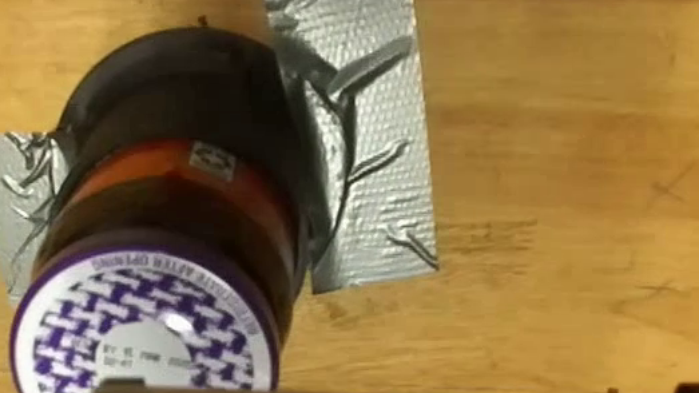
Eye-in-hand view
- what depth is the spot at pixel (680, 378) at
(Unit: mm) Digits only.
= 392
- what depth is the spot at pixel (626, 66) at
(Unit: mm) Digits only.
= 343
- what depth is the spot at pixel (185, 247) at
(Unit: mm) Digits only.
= 219
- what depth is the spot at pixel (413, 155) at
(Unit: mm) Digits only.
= 352
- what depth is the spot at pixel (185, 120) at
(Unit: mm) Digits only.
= 282
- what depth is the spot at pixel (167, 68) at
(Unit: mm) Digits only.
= 321
